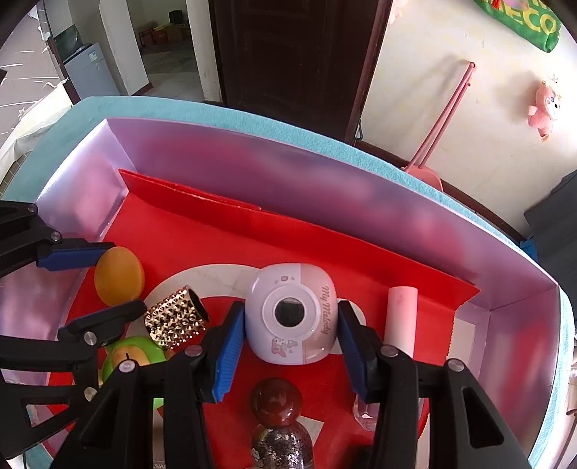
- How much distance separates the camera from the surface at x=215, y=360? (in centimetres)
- 6.9 cm
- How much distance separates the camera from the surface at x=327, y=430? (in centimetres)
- 9.3 cm
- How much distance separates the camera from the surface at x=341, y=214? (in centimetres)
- 10.7 cm
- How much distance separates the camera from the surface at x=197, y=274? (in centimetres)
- 13.1 cm
